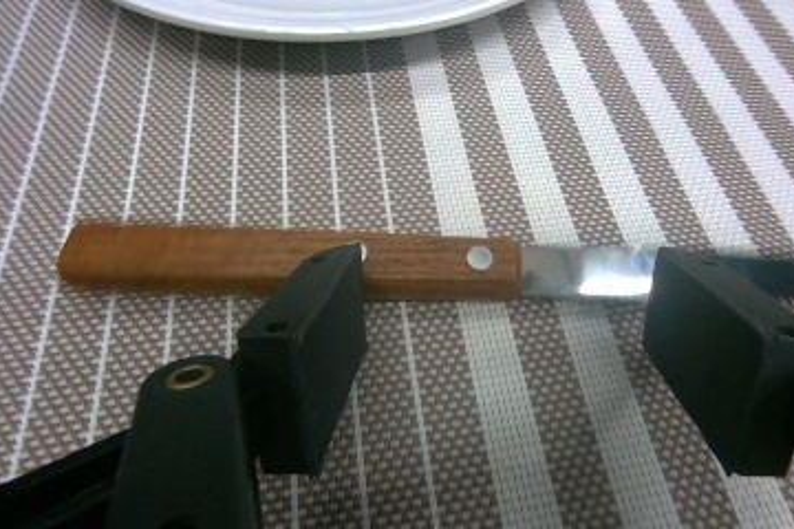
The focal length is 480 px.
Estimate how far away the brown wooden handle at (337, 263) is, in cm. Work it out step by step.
Real size ≈ 10.2 cm
Endpoints: (60, 254), (519, 270)
Size in pixels = √((519 - 60)² + (270 - 254)²) = 459 px
Distance = focal length · real size / size in pixels = 480 · 10.2 / 459 = 10.7 cm
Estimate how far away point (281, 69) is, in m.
0.14
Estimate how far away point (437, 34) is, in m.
0.16
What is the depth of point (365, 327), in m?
0.10
